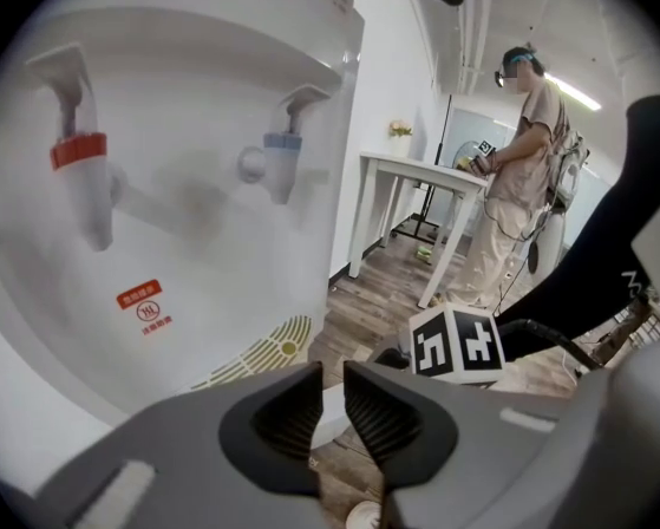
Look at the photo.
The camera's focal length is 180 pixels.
Input: Point to the white table, then give the depth in cm.
Output: (x=410, y=171), 76.0 centimeters
Input: Depth to pixel (x=335, y=266), please.
Output: The depth is 104.2 centimeters.
